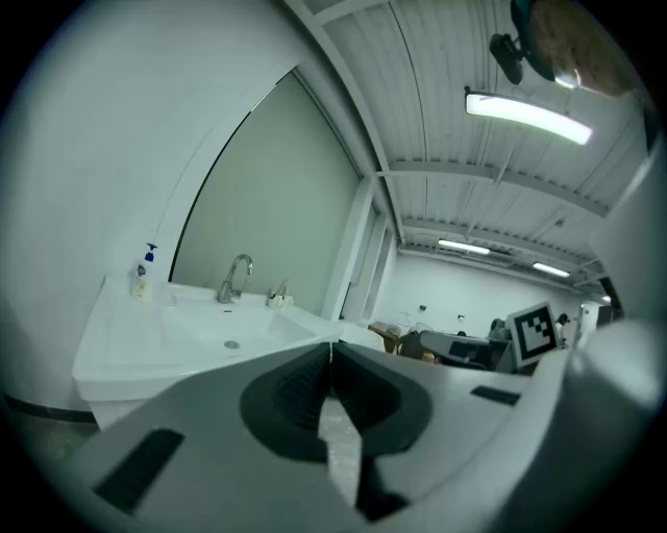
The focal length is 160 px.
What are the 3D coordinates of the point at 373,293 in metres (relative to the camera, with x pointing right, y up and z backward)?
(0.879, -0.583, -3.305)

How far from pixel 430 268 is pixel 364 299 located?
9.048ft

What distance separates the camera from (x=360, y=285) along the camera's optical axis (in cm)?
271.6

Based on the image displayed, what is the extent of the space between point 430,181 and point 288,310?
8.541ft

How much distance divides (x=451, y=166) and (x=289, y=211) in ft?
6.75

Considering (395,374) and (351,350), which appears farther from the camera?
(351,350)

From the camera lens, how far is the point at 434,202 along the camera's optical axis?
2.44 metres

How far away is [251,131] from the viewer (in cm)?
71.2

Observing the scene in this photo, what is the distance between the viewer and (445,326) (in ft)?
12.01

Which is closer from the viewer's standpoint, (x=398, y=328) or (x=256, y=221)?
(x=256, y=221)

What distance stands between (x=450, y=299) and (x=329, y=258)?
4.00 meters

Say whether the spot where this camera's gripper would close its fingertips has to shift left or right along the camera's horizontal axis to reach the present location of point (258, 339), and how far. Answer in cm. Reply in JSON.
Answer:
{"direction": "left", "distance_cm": 37.8}

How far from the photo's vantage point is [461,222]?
262.6cm

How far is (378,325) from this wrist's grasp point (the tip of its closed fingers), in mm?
2606

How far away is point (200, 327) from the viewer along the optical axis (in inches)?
19.72

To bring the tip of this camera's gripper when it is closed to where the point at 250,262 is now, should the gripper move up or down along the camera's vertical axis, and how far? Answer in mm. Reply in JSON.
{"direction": "up", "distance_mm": 68}

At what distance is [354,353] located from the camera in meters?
0.09

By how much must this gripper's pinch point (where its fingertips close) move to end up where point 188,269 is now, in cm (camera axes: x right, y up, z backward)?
(-73.8, 3.9, -51.8)

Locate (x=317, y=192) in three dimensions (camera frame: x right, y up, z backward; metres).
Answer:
(-0.143, 0.685, -1.362)

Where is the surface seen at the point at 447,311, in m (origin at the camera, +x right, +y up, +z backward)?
(3.192, -1.274, -3.720)

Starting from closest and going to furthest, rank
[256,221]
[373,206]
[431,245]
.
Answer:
[256,221] → [373,206] → [431,245]

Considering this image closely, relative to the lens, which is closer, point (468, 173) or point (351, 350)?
point (351, 350)

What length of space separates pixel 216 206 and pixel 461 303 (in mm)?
5300

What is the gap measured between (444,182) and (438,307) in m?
3.34

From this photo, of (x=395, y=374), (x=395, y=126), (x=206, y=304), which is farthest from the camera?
(x=395, y=126)

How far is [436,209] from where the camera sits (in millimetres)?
2604

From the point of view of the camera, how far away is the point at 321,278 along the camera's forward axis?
1715mm
